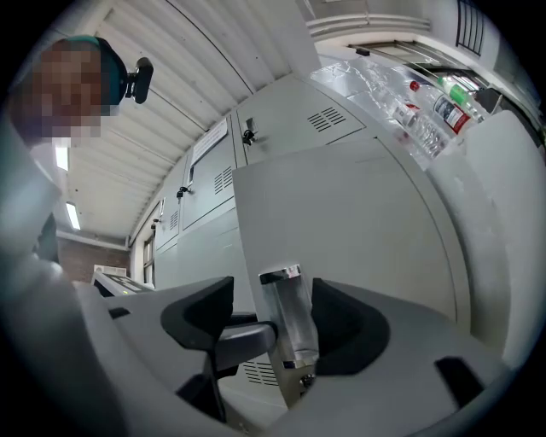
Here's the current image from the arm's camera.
Input: Tell me: the point at column 183, row 199 or the point at column 183, row 247, which is nearer the camera?
Options: the point at column 183, row 199 | the point at column 183, row 247
Output: the point at column 183, row 247
Input: Given the point at column 171, row 193 and the point at column 237, row 308, return the one farther from the camera.
Options: the point at column 237, row 308 | the point at column 171, row 193
Output: the point at column 171, row 193
Input: From where this photo was taken, how far away is the point at column 200, row 107?
Options: 53.8 cm | 75.9 cm | 107.1 cm | 151.1 cm
Output: 107.1 cm
Input: Could you estimate how far the point at column 202, row 244 is from the camera?
Options: 15.1 cm | 60.3 cm | 30.2 cm
Output: 30.2 cm
Input: I'd like the distance from the camera to the point at column 185, row 125.
Options: 55.6 cm | 118.1 cm
Output: 118.1 cm
Input: Distance of the point at column 200, row 107 relative to the point at column 237, row 308?
Options: 482.6 cm | 109.2 cm | 294.1 cm | 179.2 cm
Output: 179.2 cm
